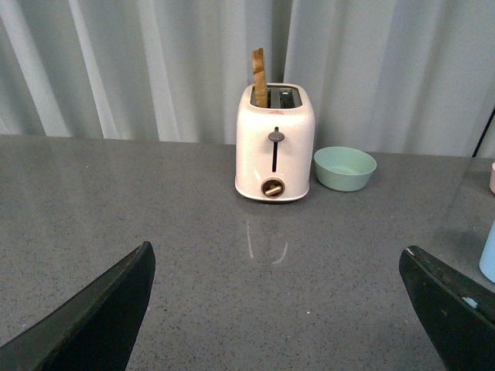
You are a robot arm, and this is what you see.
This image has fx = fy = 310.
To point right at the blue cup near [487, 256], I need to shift 31.3 cm to the right and 21.2 cm down.
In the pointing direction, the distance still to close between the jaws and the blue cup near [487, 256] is 23.2 cm.
